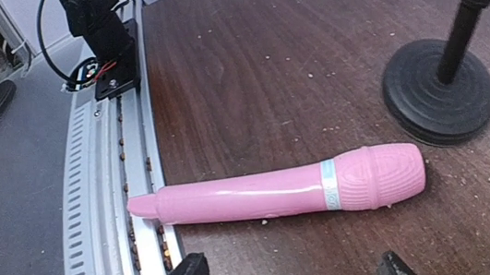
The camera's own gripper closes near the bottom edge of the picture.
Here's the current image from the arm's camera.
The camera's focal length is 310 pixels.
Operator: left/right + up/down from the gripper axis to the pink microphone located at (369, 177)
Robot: right by 5.2 centimetres, down by 3.5 centimetres
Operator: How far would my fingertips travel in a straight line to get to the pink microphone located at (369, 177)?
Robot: 11.3 centimetres
